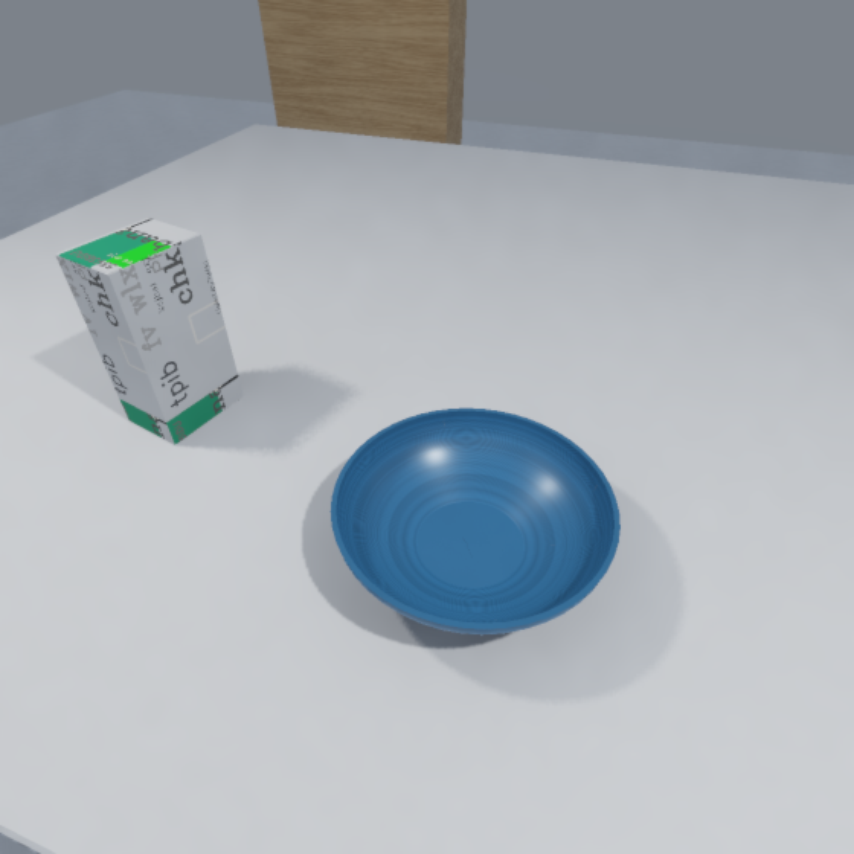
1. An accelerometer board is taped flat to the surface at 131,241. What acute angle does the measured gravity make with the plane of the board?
90 deg.
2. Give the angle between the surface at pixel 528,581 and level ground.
27 deg.
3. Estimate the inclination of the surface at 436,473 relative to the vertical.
60 deg.
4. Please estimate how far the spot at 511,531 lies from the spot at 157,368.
248 mm.
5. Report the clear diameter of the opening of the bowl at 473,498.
150 mm.
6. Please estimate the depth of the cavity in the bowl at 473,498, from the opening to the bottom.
39 mm.
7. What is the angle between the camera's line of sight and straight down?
49 deg.
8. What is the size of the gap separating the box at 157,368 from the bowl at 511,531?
141 mm.
